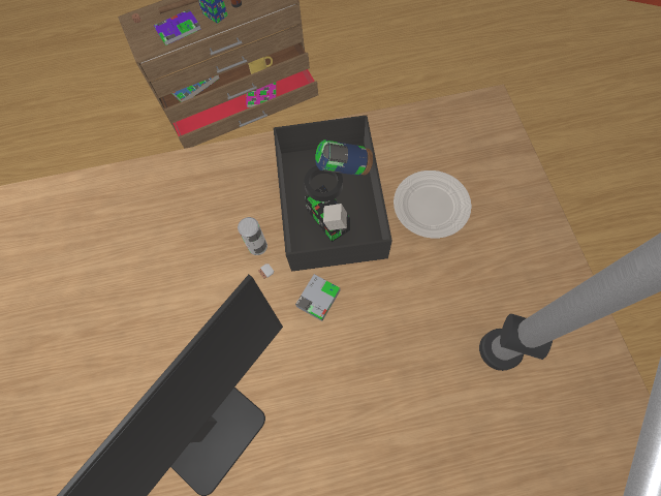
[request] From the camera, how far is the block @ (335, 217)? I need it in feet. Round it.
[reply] about 4 ft
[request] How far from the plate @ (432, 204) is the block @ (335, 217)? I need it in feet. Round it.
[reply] about 1 ft
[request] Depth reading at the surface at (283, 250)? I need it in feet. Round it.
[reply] about 4 ft
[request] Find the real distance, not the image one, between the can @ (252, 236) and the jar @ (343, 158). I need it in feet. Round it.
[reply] about 1 ft
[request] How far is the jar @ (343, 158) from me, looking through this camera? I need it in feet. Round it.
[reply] about 4 ft
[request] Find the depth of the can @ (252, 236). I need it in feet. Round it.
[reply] about 4 ft
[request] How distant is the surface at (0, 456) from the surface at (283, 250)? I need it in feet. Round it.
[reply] about 3 ft
